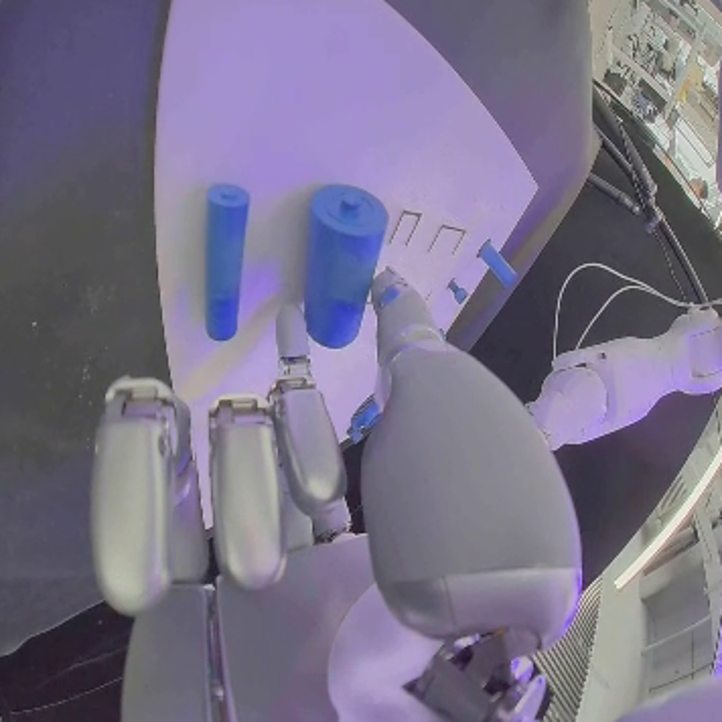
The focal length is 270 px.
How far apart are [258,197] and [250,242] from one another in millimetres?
16

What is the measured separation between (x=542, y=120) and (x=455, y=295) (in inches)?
6.74

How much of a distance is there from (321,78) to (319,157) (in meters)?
0.026

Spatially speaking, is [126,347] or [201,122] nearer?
[201,122]

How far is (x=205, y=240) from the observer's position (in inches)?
3.34

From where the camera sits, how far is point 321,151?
99mm

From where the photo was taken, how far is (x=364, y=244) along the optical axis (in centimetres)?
10.0

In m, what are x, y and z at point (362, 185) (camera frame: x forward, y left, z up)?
(0.125, -0.001, 0.069)

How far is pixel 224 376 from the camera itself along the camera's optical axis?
0.470 ft

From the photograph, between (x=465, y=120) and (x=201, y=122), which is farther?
(x=465, y=120)

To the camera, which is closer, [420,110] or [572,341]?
[420,110]

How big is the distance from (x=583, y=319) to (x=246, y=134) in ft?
2.558

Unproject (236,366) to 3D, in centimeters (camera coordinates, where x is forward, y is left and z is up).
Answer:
(14.6, 7.1, -0.2)

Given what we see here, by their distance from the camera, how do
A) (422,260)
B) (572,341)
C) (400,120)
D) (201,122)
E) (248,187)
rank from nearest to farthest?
1. (201,122)
2. (248,187)
3. (400,120)
4. (422,260)
5. (572,341)

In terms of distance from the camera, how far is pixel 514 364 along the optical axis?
0.707m

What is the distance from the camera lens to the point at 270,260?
118mm

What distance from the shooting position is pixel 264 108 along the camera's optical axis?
7.4 centimetres

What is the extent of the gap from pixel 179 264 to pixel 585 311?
79.8 centimetres

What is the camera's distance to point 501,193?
232mm

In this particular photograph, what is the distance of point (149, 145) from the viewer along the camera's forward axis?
0.196 feet

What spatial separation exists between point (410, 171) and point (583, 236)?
26.95 inches

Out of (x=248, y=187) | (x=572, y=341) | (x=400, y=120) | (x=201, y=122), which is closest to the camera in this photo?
(x=201, y=122)

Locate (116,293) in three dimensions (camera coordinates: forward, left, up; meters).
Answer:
(0.078, 0.092, 0.022)
